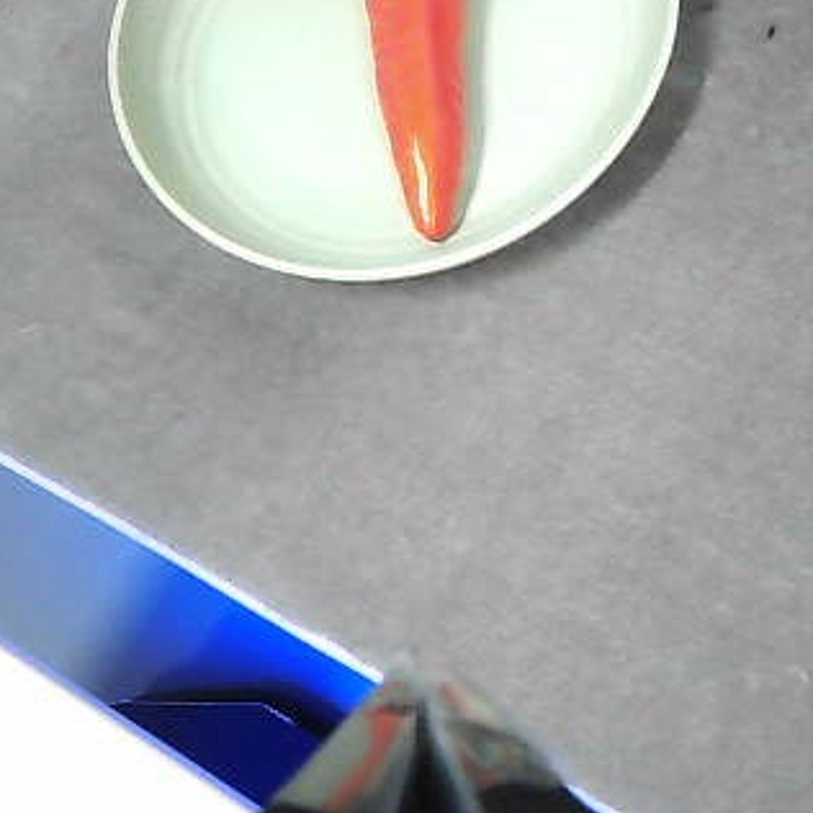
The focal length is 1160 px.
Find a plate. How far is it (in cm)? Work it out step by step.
Pixel: (240, 75)
Edges: (109, 69), (665, 69)
Span in pixels = 665 − 109 = 556 px
True span ≈ 19.1 cm
Depth = focal length × true span / span in pixels = 1160 × 19.1 / 556 = 39.8 cm
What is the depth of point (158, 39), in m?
0.426
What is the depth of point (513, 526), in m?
0.357
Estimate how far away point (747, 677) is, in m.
0.332
